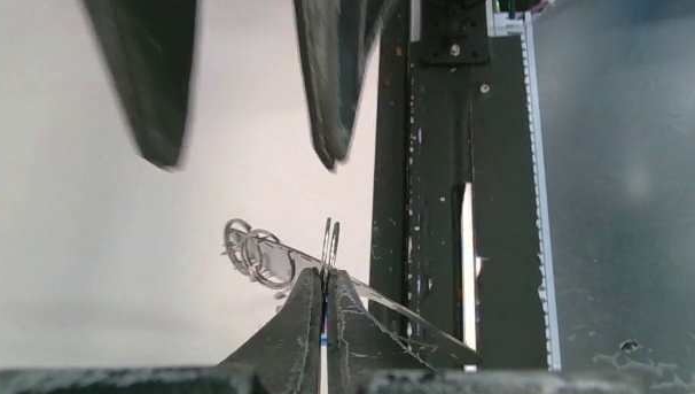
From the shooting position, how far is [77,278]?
47.2 centimetres

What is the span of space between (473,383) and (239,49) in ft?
1.897

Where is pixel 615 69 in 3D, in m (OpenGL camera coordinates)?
(0.274, 0.130, -0.520)

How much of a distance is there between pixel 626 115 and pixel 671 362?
0.235 m

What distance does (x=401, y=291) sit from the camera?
450 mm

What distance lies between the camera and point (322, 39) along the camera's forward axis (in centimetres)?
9.7

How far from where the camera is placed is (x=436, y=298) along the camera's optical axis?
17.35 inches

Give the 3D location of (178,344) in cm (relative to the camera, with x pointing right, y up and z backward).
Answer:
(-15.6, -13.5, -44.2)

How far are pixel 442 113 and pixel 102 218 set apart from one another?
364 millimetres

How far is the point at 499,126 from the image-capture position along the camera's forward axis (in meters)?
0.501

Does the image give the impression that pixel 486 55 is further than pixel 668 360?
Yes

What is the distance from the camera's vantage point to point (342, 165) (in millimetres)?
502

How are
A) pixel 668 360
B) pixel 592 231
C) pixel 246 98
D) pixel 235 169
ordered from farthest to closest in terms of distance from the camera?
1. pixel 246 98
2. pixel 235 169
3. pixel 592 231
4. pixel 668 360

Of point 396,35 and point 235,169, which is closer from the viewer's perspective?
point 235,169

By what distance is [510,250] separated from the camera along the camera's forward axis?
1.482 ft

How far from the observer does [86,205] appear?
19.76 inches

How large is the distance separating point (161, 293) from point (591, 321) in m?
0.390

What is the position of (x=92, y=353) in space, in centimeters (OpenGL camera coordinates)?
(-23.9, -14.6, -44.3)

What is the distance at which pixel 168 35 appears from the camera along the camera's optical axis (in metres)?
0.115

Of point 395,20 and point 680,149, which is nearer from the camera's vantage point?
point 680,149

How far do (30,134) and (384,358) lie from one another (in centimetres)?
59.2

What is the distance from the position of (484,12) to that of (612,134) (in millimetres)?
187

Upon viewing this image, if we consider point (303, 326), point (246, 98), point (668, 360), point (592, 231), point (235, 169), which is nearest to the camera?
point (303, 326)
